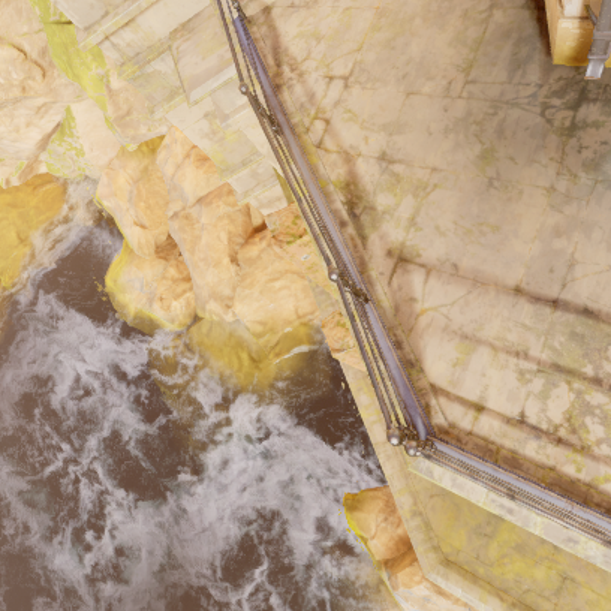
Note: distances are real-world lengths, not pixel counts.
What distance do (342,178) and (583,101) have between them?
233 centimetres

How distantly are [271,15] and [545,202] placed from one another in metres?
4.33

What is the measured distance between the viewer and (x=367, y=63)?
5334 millimetres

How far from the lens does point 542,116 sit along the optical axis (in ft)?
14.8

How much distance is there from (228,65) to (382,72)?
10.6 feet

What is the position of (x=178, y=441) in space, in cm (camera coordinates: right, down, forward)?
(-390, 402, 1492)

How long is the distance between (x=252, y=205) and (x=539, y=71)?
1044 cm

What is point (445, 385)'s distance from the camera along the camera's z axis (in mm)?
4302

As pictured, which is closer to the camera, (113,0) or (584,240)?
(584,240)

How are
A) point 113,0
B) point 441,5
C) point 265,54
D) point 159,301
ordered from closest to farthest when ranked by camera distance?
point 441,5 < point 265,54 < point 113,0 < point 159,301

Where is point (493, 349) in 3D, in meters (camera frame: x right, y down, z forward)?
(1.57, 0.34, 4.23)

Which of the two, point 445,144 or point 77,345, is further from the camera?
point 77,345

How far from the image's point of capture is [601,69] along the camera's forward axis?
4.04 m

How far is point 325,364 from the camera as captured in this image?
527 inches

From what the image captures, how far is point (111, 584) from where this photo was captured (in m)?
15.0

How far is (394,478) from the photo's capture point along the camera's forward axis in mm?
9559

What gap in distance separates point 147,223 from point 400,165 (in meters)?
12.2

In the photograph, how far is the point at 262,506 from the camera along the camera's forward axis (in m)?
13.9

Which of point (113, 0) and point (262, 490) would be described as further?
point (262, 490)

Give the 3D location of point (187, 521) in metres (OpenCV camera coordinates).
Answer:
(-3.47, 6.17, 14.54)

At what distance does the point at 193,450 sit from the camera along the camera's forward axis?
14497 millimetres

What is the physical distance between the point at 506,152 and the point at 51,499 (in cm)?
1774

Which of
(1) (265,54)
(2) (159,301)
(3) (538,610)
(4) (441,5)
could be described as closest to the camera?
(4) (441,5)
